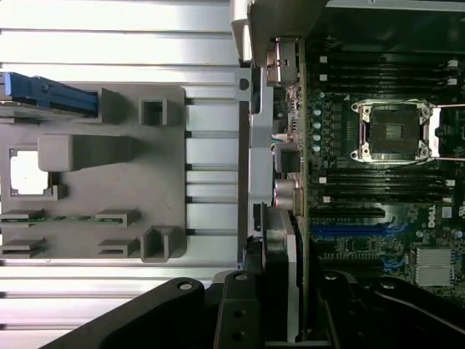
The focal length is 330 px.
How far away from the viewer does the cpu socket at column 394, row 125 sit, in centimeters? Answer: 37.9 centimeters
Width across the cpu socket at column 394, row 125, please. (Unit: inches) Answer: 3.1 inches
